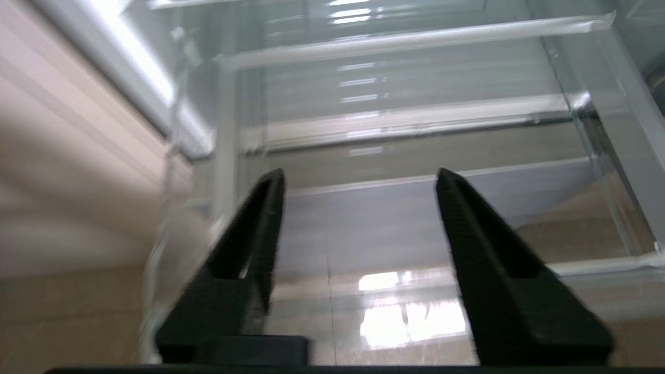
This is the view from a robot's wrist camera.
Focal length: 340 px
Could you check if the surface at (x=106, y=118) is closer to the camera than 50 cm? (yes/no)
Yes.
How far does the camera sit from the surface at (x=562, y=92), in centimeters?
Roughly 43.5 cm.
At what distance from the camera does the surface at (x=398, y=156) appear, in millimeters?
Roughly 463 mm.
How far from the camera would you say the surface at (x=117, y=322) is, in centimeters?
Roughly 113.1 cm.
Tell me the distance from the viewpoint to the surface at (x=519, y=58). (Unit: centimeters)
Roughly 42.7 cm.
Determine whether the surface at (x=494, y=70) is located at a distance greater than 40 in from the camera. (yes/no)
No.
